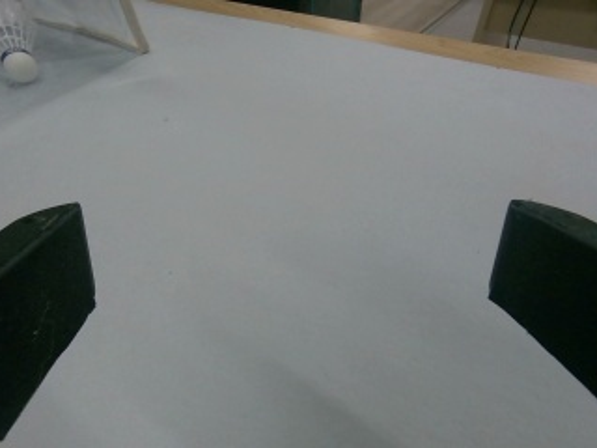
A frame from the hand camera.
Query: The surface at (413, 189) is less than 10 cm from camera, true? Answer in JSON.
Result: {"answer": false}
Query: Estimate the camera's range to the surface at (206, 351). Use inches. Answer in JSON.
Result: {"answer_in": 6.4}
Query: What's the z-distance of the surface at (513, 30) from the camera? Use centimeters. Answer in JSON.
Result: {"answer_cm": 129.3}
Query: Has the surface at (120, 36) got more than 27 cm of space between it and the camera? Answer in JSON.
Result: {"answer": true}
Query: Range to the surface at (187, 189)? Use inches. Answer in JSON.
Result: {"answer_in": 9.3}
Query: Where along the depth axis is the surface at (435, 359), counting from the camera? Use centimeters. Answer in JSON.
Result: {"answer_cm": 16.2}
